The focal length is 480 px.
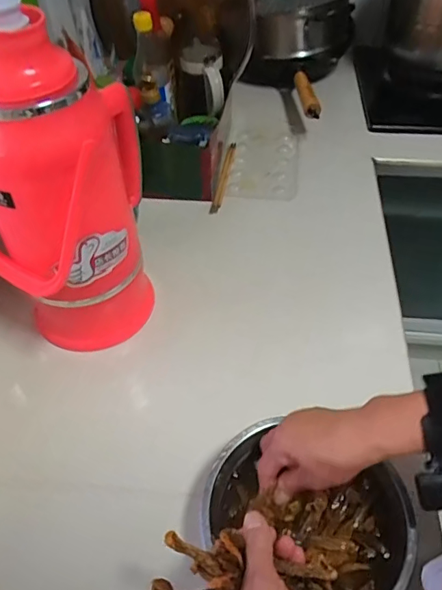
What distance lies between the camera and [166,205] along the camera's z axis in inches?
31.98

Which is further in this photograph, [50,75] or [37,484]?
[37,484]

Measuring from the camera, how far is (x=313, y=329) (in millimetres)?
668

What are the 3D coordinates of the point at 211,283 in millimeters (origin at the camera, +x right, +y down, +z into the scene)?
(-14, -18, 736)

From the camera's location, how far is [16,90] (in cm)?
43.6

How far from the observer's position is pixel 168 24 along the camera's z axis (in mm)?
873

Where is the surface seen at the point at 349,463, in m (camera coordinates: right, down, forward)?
(0.108, 0.141, 0.403)

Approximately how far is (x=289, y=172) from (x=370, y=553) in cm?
63.7

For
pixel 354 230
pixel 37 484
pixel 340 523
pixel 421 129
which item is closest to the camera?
pixel 340 523

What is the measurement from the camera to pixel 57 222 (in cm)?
49.7

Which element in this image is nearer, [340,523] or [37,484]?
[340,523]

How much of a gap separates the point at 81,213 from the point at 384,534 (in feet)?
1.411

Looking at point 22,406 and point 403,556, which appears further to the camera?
point 22,406

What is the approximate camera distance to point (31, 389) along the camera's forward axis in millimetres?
615

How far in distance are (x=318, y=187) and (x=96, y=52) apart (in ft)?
1.494

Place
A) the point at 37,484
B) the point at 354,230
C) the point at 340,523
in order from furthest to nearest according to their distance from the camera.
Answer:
the point at 354,230, the point at 37,484, the point at 340,523

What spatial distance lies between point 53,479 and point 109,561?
117 mm

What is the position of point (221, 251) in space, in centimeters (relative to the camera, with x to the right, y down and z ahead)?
(0.1, -6.8, 75.3)

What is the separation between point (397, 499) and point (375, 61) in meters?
0.961

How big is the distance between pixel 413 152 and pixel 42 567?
0.909m

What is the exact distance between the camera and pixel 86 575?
1.581 feet

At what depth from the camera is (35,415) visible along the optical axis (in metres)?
0.590

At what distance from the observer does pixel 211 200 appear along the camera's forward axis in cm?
82.7
